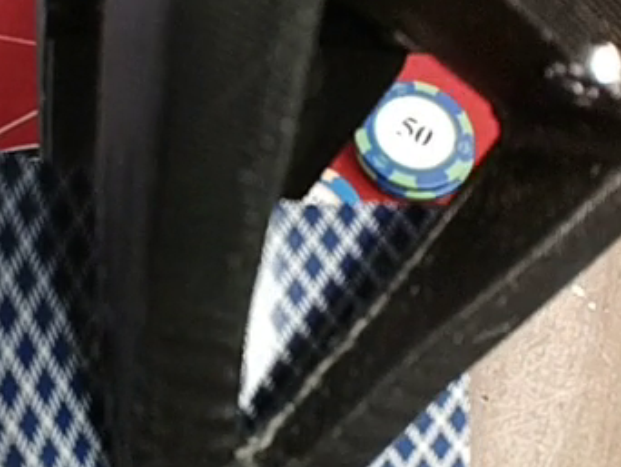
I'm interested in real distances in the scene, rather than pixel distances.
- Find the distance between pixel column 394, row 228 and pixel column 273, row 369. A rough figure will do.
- 2 centimetres
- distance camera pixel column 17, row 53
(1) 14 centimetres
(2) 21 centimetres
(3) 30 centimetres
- 2
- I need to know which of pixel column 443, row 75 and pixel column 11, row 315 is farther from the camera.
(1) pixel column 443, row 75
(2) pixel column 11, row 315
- 1
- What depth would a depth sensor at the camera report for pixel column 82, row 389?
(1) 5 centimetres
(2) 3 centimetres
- 1
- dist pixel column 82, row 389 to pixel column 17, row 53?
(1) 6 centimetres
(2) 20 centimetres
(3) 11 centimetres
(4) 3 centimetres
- 2
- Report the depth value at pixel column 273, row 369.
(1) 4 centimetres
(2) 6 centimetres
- 2
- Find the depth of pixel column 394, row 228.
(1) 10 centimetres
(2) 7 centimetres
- 2
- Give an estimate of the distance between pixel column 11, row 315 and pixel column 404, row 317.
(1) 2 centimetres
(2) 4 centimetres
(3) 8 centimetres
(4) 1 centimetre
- 2
